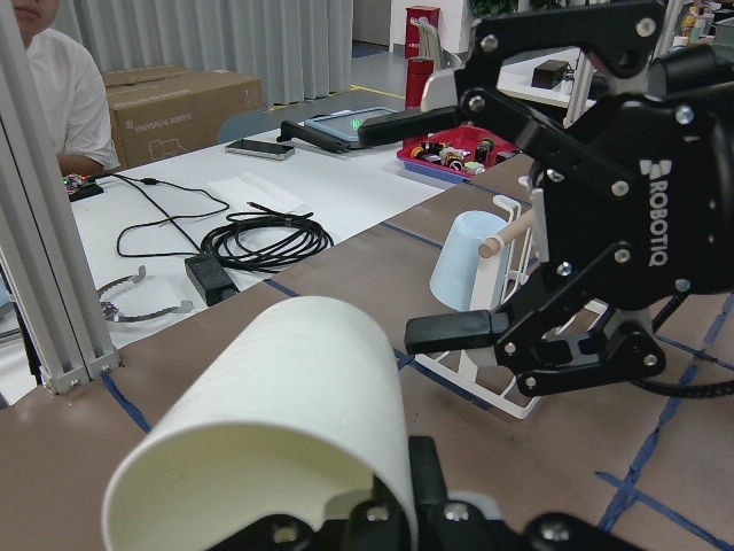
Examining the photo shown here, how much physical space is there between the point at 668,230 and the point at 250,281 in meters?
0.710

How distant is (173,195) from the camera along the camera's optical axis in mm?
1107

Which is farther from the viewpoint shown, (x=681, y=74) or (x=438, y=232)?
(x=438, y=232)

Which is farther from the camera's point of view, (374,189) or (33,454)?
(374,189)

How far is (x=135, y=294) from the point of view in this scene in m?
0.803

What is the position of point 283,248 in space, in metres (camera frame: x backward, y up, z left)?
(-0.923, 0.051, 0.149)

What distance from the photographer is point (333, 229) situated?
1.004 m

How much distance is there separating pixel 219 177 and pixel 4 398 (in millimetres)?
688

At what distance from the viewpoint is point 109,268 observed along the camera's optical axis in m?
0.864

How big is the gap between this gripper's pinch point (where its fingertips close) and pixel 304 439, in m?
0.034

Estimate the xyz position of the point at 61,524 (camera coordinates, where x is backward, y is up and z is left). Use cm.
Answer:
(-41.2, -19.2, 24.0)

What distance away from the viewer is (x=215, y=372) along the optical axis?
0.446 feet

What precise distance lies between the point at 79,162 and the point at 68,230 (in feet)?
3.670

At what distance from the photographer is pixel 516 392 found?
54.5cm

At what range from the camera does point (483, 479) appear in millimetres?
458

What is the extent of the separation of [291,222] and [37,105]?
1.971 ft

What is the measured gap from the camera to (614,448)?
0.492 meters

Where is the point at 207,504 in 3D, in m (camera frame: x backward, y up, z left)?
(-0.148, -0.063, 0.045)

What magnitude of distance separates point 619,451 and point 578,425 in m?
0.042

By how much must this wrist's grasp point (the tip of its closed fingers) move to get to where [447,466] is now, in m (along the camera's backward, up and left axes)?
(-0.309, -0.109, -0.056)

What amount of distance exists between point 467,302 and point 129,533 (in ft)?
1.400

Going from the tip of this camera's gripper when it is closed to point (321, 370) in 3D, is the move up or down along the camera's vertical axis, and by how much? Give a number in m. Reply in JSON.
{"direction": "up", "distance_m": 0.034}

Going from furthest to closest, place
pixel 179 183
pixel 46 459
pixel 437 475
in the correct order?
pixel 179 183 > pixel 46 459 > pixel 437 475

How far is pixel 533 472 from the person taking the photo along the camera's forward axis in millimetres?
467

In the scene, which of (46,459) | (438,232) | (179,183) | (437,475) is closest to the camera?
(437,475)

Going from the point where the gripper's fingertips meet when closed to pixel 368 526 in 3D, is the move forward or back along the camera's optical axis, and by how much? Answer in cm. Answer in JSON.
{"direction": "back", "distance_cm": 5.1}

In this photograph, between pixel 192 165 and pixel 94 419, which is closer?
pixel 94 419
